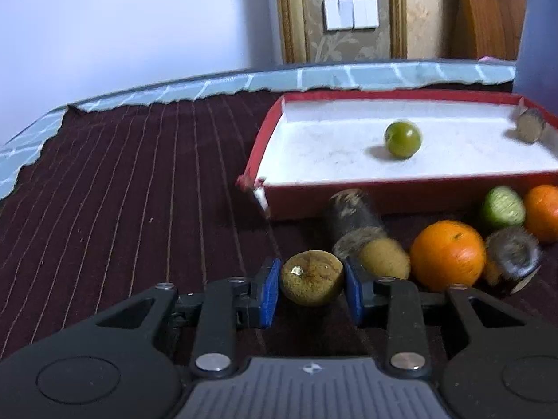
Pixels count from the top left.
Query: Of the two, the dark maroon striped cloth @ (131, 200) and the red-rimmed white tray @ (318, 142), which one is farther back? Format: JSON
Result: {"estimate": "red-rimmed white tray"}
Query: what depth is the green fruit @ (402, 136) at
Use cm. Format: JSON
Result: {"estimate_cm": 28.5}
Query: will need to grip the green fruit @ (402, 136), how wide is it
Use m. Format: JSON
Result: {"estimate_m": 0.034}
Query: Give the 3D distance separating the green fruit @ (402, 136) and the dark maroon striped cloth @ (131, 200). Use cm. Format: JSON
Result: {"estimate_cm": 25.0}
